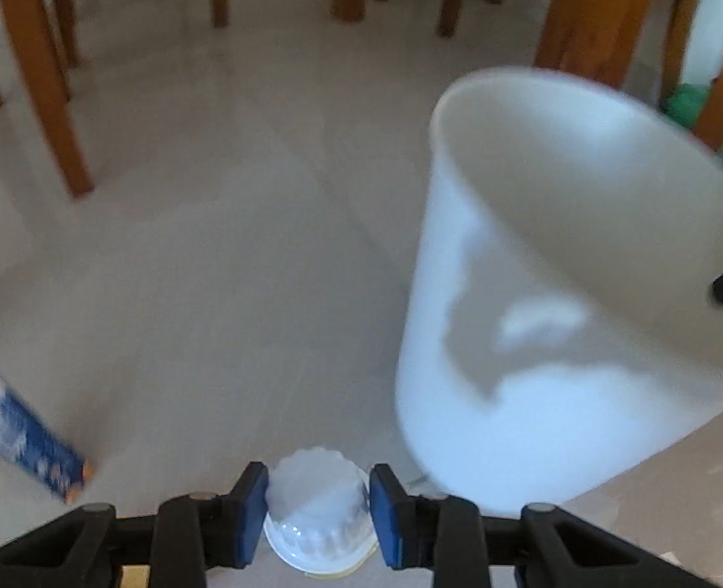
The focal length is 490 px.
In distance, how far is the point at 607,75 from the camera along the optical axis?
1.607 feet

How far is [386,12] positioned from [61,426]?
3.889ft

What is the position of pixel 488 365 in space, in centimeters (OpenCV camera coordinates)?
(6.3, 3.4, 23.3)

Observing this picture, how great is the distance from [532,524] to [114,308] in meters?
0.48

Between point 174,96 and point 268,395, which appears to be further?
point 174,96

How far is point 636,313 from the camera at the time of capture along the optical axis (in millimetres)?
328

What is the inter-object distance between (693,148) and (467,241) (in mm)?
206

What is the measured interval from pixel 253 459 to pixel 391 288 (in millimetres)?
229

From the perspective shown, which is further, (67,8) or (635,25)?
(67,8)

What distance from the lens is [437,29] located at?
1014 mm

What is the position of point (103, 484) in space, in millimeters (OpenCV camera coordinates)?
(-214, 153, 344)

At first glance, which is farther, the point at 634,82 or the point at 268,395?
the point at 634,82

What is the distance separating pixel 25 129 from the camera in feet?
2.29

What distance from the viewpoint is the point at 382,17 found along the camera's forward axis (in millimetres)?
1089

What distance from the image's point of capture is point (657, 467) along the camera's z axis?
415mm

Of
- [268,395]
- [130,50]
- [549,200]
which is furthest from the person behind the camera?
[130,50]

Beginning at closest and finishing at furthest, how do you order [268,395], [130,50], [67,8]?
1. [268,395]
2. [67,8]
3. [130,50]

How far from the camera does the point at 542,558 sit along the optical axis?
0.239ft

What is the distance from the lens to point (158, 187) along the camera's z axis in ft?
1.94

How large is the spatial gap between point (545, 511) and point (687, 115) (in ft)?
3.39

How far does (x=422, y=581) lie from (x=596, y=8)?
598 millimetres

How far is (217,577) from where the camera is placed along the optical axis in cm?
31.1

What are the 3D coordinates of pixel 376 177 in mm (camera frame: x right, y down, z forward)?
(21, -155, 640)
